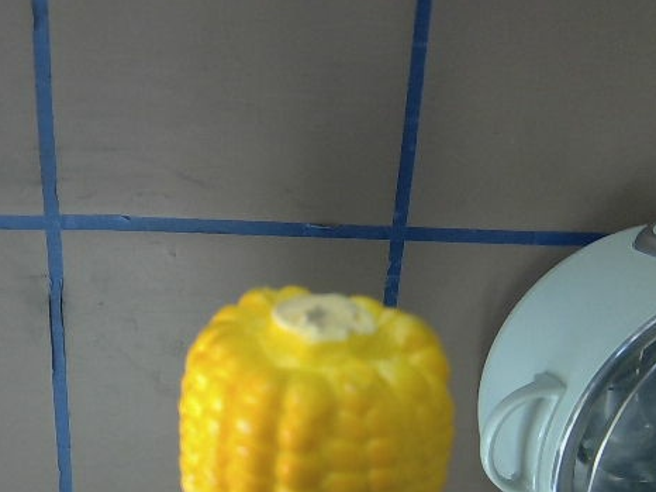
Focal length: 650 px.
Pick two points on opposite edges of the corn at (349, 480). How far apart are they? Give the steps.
True size ≈ 4.7 cm
Endpoints: (182, 480), (444, 480)
Apparent size = 444 - 182 = 262 px
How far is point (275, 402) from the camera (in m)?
0.10
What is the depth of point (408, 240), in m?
0.46
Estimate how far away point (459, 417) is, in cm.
50.3
